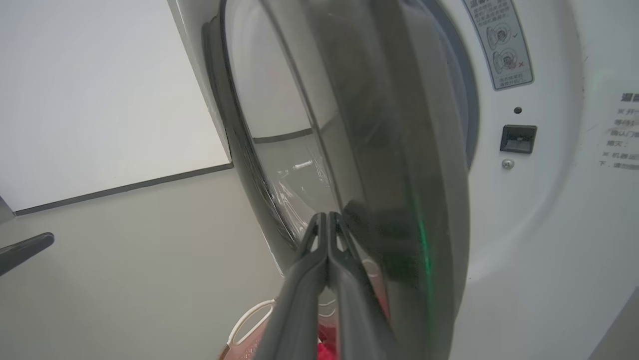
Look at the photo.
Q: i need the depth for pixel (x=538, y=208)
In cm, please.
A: about 18.3 cm
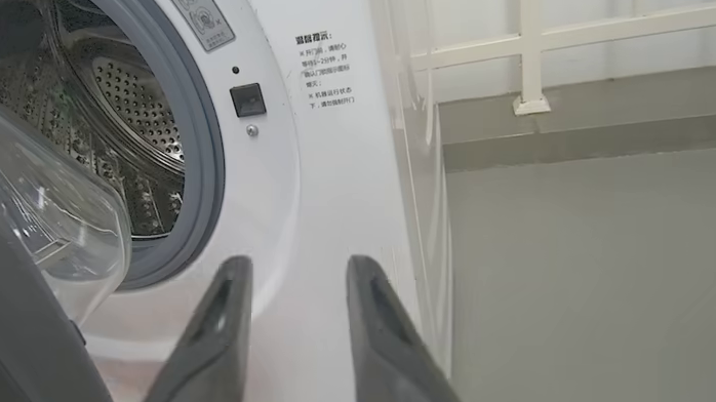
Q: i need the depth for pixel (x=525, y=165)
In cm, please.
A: about 106.6 cm
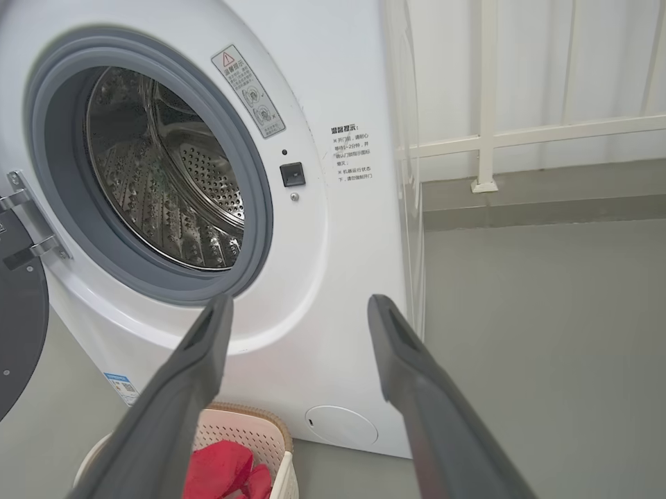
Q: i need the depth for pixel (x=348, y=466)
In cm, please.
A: about 49.6 cm
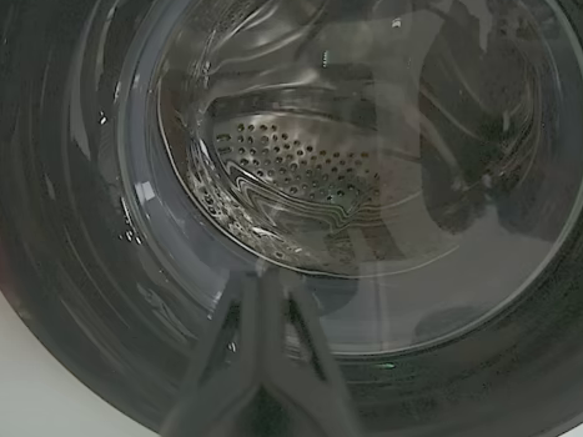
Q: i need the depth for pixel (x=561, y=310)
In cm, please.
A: about 38.7 cm
